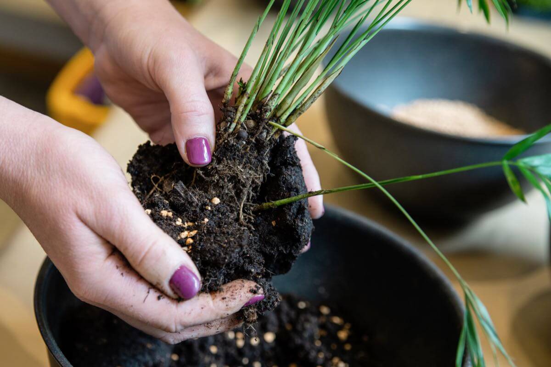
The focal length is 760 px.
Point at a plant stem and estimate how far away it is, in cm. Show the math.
Position in the image: (380, 182)
Edges: (254, 209), (514, 163)
Size in the image = sqrt((514 - 254)^2 + (209 - 163)^2) = 264 px
True size: about 13.0 cm
Distance = focal length * true size / size in the image = 760 * 13.0 / 264 = 37.4 cm
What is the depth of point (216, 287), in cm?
37.0
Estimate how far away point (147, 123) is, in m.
0.511
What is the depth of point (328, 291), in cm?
50.6
